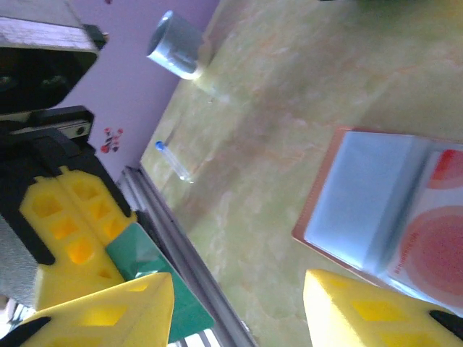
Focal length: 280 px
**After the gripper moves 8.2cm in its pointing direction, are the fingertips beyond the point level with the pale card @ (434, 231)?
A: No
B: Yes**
B

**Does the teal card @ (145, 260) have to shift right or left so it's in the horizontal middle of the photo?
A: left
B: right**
B

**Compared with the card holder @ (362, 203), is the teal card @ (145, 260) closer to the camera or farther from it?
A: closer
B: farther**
A

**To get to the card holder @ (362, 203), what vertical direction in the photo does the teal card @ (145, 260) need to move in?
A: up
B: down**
A

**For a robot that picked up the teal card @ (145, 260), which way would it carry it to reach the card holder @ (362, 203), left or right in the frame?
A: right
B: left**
A

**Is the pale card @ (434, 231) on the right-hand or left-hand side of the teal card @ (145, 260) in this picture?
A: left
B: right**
B

